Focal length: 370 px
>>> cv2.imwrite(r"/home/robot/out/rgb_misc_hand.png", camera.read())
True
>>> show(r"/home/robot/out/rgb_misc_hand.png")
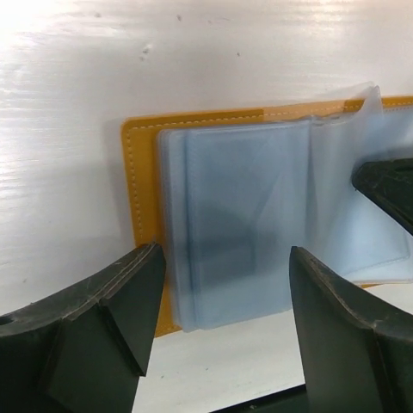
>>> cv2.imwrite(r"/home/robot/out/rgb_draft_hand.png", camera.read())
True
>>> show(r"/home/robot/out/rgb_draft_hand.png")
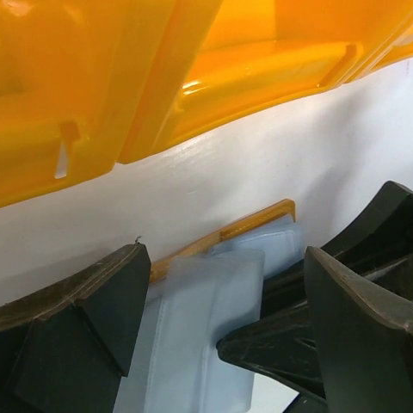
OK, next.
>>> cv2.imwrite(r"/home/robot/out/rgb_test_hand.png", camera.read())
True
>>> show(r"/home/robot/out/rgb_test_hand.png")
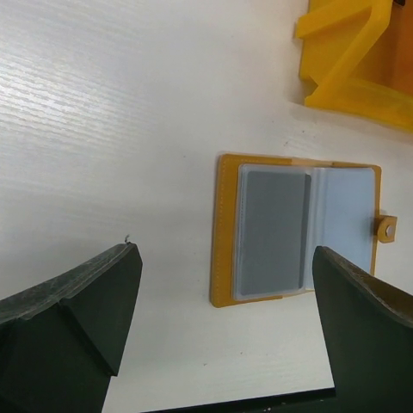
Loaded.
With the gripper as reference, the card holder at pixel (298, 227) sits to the right.
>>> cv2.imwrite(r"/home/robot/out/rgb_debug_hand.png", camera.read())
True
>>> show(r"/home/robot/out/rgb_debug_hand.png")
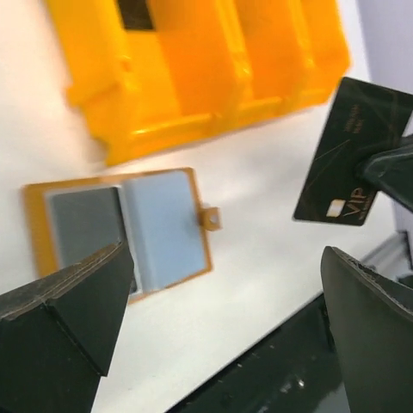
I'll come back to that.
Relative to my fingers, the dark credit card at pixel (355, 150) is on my right.
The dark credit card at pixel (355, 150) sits 8.3 inches from the camera.
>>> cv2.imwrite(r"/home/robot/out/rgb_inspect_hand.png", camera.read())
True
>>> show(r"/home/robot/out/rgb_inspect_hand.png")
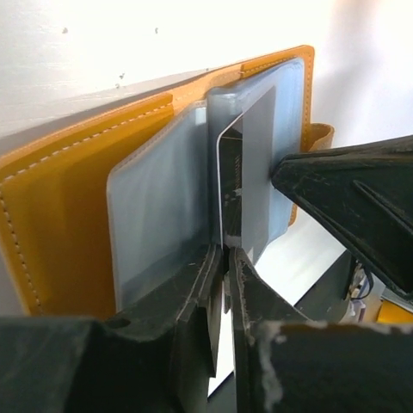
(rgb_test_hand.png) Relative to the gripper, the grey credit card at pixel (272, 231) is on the right.
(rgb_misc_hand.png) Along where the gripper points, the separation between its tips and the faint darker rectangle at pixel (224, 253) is 0.3 inches.
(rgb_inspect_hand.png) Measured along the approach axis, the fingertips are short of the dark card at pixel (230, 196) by 0.5 inches.
